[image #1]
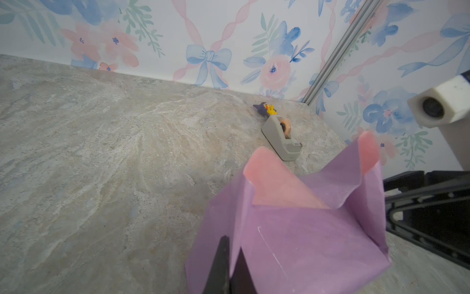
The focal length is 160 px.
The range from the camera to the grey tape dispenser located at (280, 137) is 41.3 cm.
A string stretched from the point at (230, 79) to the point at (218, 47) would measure 10.7 cm.
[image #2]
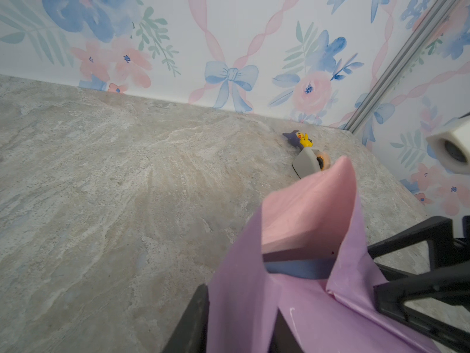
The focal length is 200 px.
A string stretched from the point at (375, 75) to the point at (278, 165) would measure 50.7 cm.
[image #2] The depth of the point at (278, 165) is 44.1 cm.
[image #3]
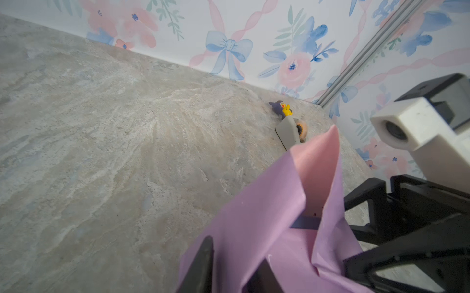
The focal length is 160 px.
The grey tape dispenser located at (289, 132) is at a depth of 41.4 cm.
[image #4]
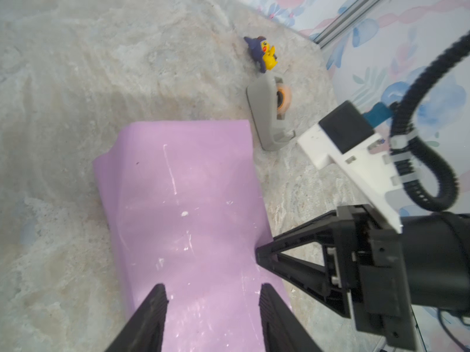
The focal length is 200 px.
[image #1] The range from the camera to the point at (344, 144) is 60.0 cm.
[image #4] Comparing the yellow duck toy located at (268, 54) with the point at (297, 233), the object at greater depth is the yellow duck toy located at (268, 54).
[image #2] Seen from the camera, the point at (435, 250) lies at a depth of 16.6 cm.
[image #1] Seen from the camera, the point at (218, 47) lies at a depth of 50.3 cm.
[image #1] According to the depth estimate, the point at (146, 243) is 20.2 cm from the camera.
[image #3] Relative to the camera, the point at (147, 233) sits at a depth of 19.5 cm.
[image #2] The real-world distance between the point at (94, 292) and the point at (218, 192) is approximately 19.5 cm.
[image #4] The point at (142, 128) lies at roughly 14.2 cm from the camera.
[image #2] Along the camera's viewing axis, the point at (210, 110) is 50.4 cm out.
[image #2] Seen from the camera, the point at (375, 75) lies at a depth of 65.3 cm.
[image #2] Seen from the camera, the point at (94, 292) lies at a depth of 19.3 cm.
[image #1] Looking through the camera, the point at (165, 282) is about 18.3 cm away.
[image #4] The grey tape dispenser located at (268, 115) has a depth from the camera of 34.5 cm.
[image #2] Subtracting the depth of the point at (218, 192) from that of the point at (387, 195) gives 17.5 cm.
